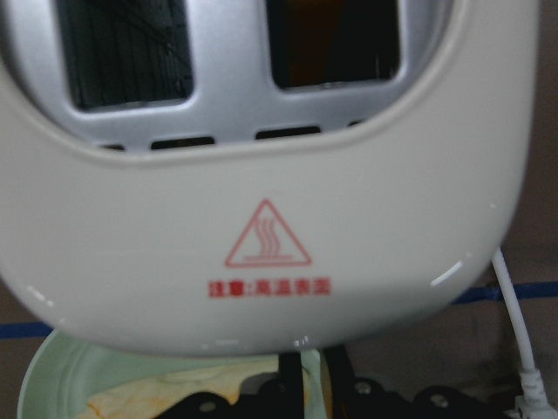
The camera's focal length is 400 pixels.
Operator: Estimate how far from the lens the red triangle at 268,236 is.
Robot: ~0.083 meters.
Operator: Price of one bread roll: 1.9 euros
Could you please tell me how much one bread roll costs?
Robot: One bread roll costs 1.9 euros.
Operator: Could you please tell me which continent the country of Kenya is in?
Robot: Kenya is in Africa.
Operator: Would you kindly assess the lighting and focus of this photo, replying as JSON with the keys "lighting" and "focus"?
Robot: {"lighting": "dim", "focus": "slightly soft"}
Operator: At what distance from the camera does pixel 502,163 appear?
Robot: ~0.083 meters.
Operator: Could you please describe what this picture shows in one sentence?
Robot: A close-up from above shows a white toaster with a silver top and a red heat warning, with part of a pale green plate holding some flat, light-coloured food and a black gripper at the bottom.
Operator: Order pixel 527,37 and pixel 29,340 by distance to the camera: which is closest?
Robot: Pixel 527,37.
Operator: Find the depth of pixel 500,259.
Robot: ~0.243 meters.
